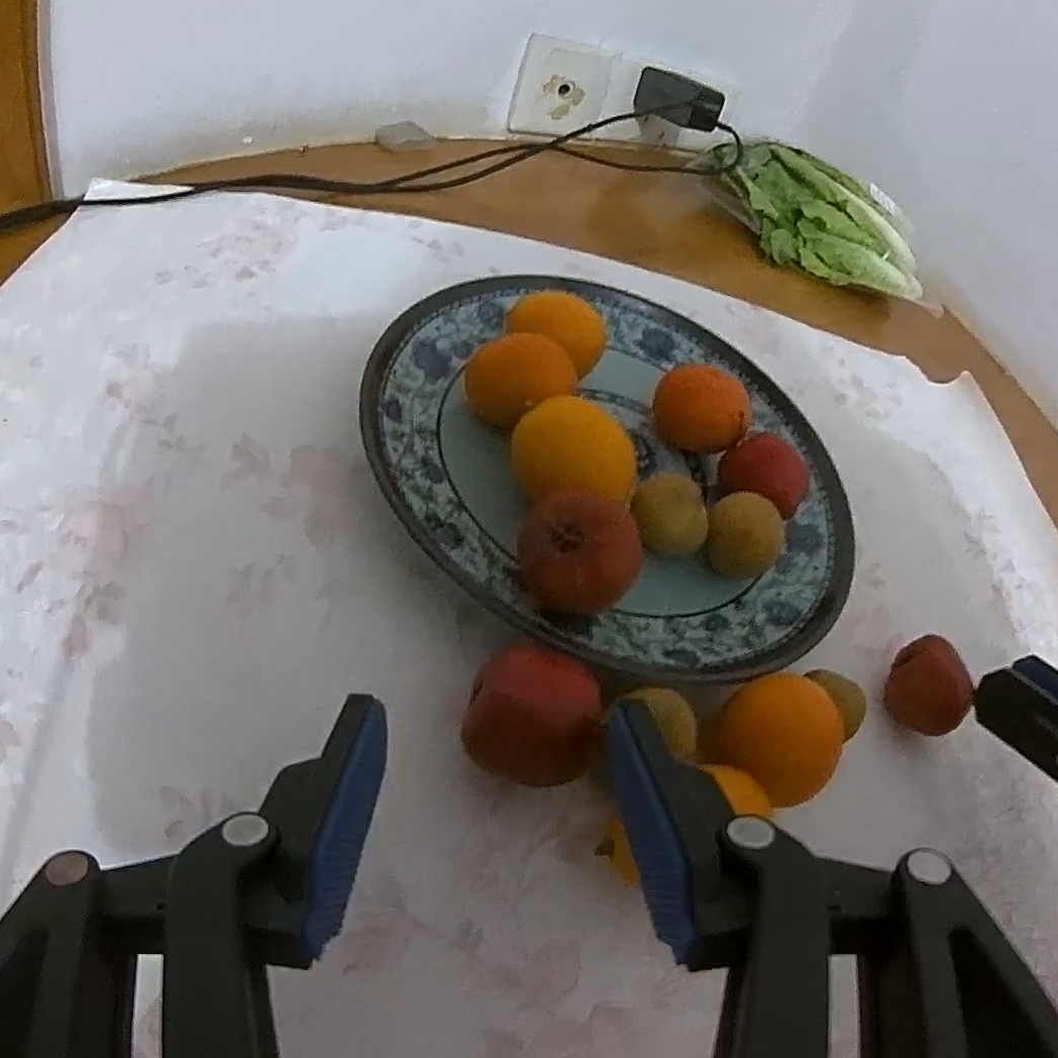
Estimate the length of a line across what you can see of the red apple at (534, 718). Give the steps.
Actual size ≈ 2.9 cm
Edges: (516, 781), (554, 652)
Size in the image = √((554 - 516)² + (781 - 652)²) = 134 px
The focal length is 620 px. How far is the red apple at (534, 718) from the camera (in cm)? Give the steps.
Depth = focal length · actual size / size in the image = 620 · 2.9 / 134 = 13.4 cm
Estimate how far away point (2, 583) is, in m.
0.132
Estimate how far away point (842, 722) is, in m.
0.151
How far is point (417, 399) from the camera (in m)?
0.192
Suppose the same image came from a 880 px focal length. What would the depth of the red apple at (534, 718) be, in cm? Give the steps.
Depth = focal length · actual size / size in the image = 880 · 2.9 / 134 = 19.0 cm
